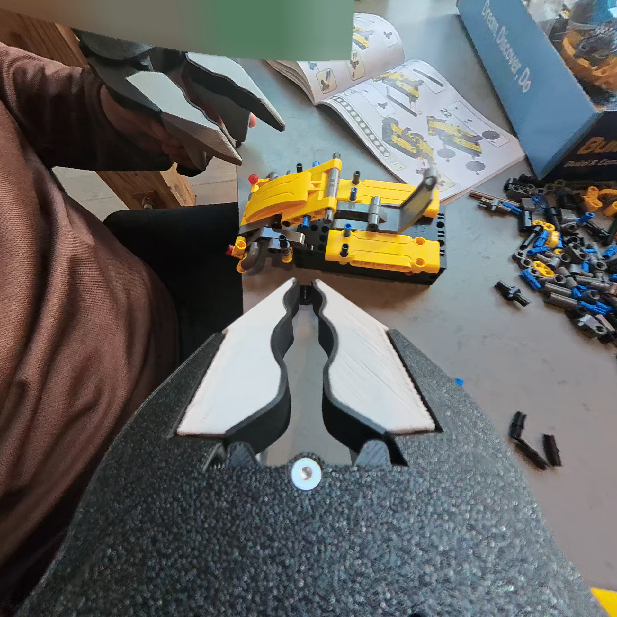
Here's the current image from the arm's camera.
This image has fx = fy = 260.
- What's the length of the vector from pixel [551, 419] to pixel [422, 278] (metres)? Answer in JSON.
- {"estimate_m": 0.114}
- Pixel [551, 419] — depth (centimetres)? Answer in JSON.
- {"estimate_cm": 15.6}
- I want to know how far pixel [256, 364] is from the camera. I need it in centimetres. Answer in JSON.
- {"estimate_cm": 8.2}
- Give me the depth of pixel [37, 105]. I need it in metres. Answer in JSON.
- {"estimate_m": 0.245}
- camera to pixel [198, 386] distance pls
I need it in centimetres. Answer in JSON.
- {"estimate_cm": 7.5}
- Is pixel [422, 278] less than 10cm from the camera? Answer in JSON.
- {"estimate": false}
